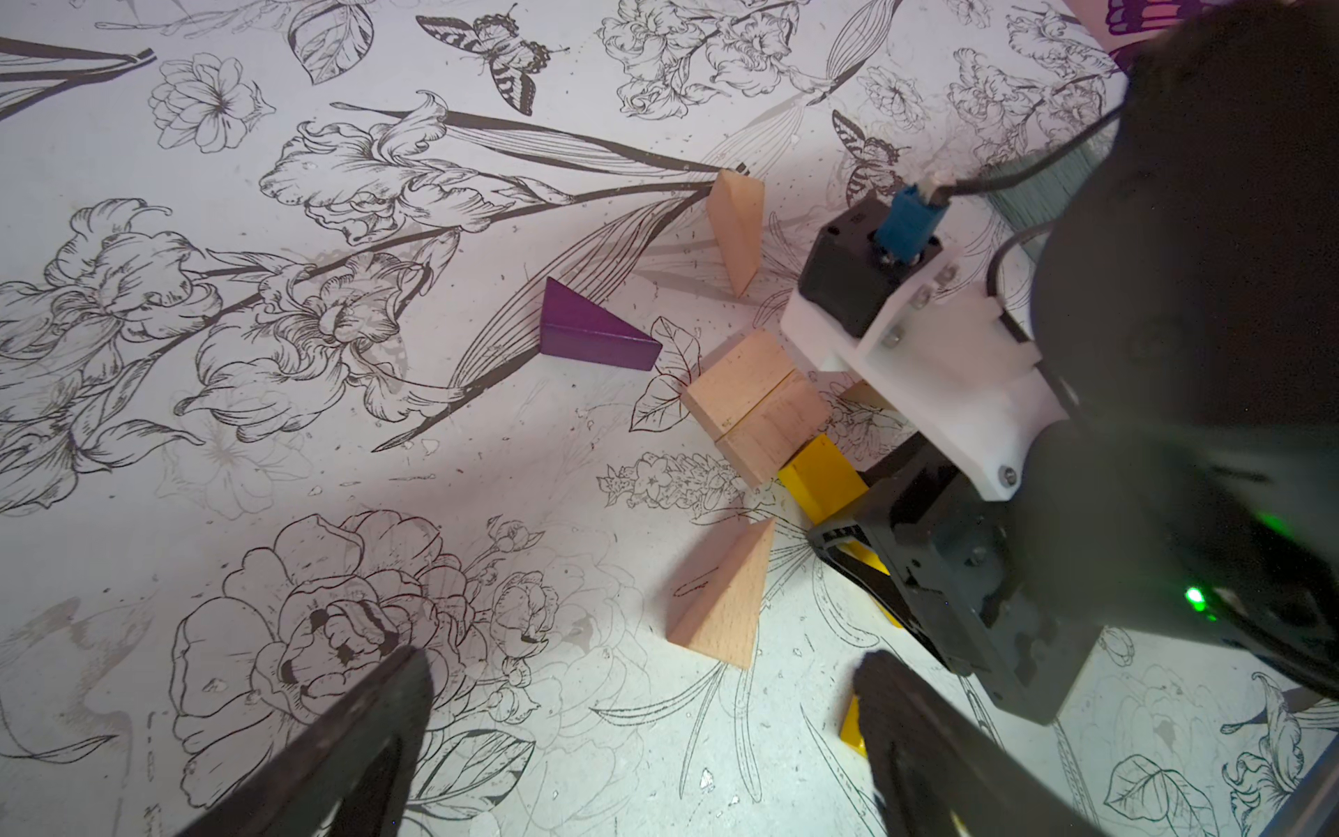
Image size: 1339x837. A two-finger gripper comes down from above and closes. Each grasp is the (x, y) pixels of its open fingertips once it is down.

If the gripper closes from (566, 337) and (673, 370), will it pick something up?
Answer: No

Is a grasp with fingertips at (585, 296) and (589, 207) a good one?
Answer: No

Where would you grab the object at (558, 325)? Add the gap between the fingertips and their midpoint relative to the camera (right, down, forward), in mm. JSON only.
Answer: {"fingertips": [[582, 391], [592, 289]], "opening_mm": 56, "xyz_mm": [-31, -35, 243]}

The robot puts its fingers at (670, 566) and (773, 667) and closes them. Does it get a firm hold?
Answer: Yes

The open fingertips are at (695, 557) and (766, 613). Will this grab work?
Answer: Yes

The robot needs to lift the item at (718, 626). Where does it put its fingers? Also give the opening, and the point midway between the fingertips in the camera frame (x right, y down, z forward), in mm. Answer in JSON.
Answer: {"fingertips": [[695, 559], [764, 626]], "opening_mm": 42, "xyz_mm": [37, 78, 215]}

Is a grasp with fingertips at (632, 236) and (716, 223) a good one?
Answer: No

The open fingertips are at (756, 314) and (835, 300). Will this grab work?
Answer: No

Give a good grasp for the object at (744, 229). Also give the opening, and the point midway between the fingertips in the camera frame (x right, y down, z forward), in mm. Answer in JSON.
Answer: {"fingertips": [[706, 243], [769, 237]], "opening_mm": 42, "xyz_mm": [55, -96, 285]}

